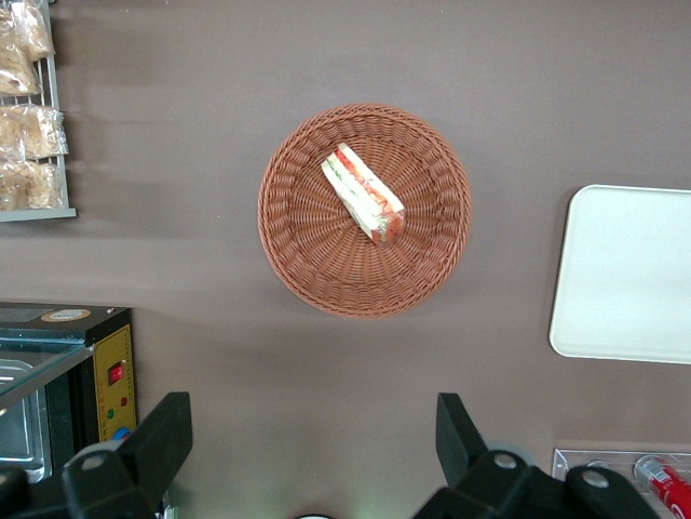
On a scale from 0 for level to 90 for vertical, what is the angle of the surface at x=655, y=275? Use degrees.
0

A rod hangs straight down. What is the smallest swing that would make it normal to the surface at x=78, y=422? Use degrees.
34

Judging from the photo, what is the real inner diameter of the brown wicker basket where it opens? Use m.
0.275

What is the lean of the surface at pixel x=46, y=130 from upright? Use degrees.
84

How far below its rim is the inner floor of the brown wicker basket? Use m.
0.045

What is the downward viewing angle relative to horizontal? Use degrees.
80

